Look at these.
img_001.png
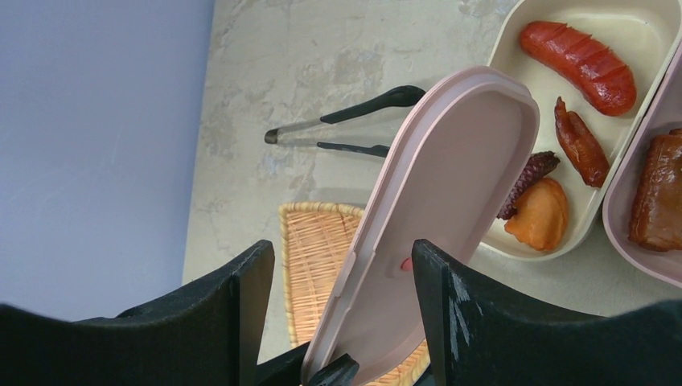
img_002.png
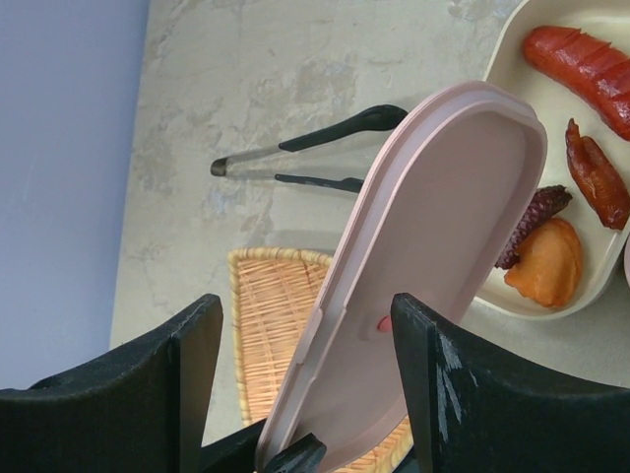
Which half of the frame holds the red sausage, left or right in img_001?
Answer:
right
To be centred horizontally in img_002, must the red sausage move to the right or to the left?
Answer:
left
